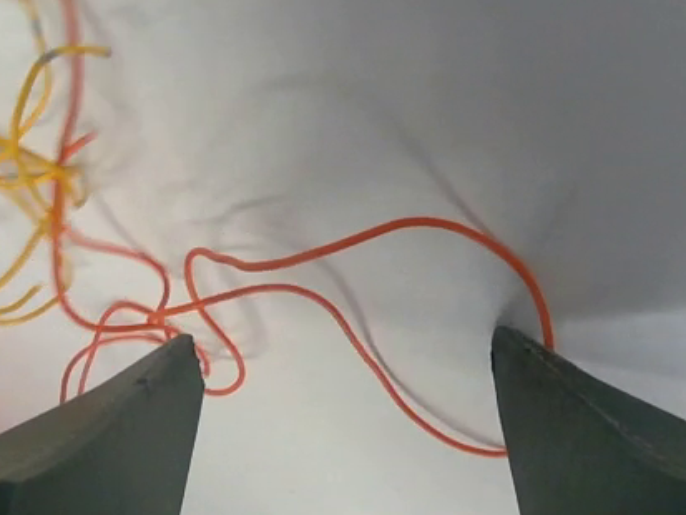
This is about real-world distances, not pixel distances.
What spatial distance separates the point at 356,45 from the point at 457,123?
0.024 metres

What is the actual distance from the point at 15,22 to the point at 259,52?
0.074 metres

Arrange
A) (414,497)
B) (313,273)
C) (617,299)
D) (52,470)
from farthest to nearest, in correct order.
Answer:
(414,497), (313,273), (617,299), (52,470)

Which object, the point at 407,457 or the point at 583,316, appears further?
the point at 407,457

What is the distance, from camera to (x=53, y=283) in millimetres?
243

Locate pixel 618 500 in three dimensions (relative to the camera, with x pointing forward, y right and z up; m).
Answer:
(0.080, 0.035, -0.031)

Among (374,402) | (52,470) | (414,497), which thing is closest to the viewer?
(52,470)

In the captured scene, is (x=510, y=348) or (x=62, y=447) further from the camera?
(x=510, y=348)

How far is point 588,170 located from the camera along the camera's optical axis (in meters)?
0.116

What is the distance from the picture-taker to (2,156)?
0.205 m

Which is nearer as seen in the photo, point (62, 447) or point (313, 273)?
point (62, 447)

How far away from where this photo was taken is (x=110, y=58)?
0.156 metres

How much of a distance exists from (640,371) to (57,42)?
15.7 cm

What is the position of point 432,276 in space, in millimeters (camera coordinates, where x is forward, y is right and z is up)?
(150, 21, -4)

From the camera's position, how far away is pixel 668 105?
0.103 meters

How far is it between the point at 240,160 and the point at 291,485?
15.1 cm

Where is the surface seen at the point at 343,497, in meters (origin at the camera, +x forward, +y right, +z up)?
(0.241, 0.000, -0.090)

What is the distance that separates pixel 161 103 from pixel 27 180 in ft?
0.251

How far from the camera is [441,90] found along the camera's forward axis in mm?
120

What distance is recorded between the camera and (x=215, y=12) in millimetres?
133

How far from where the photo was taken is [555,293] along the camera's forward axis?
0.448 feet

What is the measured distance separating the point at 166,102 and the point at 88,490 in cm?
9.9

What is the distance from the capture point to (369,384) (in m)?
0.188
